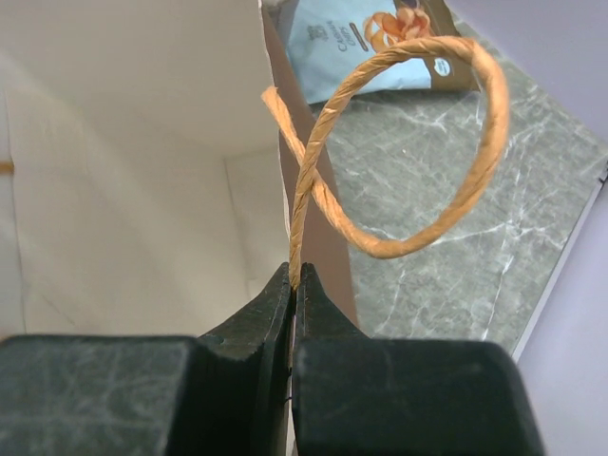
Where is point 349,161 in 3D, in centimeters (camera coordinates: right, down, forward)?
(4.9, -8.5, 48.7)

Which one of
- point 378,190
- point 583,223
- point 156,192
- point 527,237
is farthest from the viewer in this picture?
point 583,223

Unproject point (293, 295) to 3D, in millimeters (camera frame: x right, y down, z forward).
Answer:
(-5, 21, 111)

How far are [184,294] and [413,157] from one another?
344 mm

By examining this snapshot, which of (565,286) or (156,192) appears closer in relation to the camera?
(156,192)

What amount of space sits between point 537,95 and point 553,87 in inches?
1.13

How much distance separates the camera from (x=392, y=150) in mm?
507

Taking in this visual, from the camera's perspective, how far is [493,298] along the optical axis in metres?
0.48

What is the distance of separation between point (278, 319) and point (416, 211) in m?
0.43

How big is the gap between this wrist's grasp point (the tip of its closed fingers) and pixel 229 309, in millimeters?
235

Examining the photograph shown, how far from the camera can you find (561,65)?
564 millimetres

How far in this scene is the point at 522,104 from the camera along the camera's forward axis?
22.97 inches

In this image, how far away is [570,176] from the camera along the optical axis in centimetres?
56.8

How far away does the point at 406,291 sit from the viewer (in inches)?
18.06

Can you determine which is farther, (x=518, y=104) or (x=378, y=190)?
(x=518, y=104)

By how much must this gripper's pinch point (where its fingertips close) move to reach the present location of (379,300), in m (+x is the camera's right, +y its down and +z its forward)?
(0.087, 0.071, 0.299)

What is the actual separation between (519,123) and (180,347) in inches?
25.81

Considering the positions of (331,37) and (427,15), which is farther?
(427,15)

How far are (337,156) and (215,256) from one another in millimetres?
210

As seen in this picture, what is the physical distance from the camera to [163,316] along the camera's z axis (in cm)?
34.7

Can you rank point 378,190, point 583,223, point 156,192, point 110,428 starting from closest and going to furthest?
1. point 110,428
2. point 156,192
3. point 378,190
4. point 583,223

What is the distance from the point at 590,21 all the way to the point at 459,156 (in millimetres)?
247

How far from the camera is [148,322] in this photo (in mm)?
343

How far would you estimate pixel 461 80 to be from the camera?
0.52 m

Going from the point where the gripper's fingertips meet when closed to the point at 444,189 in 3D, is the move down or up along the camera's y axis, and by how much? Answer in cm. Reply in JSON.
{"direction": "up", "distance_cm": 6.8}

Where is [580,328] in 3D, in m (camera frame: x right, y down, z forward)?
(0.342, 0.130, 0.468)

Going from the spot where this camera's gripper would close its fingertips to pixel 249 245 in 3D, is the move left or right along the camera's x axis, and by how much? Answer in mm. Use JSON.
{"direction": "left", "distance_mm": 57}
